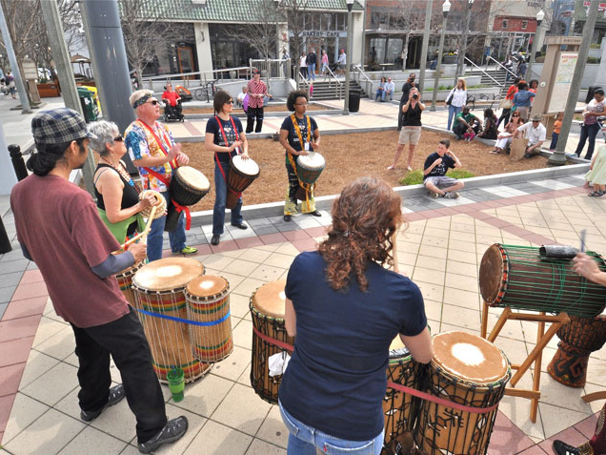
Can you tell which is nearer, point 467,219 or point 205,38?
point 467,219

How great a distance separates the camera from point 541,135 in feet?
31.6

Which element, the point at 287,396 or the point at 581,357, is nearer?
the point at 287,396

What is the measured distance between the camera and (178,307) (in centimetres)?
257

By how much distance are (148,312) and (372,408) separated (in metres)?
1.72

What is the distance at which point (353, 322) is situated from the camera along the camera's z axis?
4.53 feet

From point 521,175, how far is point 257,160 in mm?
5863

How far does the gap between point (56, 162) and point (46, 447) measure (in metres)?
1.86

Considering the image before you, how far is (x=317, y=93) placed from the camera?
849 inches

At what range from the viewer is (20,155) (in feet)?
20.6

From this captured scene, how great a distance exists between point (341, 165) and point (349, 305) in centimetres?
796

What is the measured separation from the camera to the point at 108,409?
2725 mm

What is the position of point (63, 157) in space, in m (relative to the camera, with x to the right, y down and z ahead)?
(-1.21, -0.35, 1.92)

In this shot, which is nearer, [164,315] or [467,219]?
[164,315]

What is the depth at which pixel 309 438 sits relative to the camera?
154 cm

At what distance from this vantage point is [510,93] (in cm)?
1257

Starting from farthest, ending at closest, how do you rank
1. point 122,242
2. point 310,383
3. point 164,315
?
1. point 122,242
2. point 164,315
3. point 310,383

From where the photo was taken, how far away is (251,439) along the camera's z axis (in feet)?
8.29

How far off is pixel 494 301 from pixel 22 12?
83.7 ft

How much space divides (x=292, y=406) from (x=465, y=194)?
6.83 m

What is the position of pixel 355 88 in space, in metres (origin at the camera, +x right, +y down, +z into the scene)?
(3.12, -8.24, 22.81)

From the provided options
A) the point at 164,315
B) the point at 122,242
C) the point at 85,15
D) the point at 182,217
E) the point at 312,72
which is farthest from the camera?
the point at 312,72

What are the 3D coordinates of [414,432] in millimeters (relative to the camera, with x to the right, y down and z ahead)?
(643, 1188, 2237)
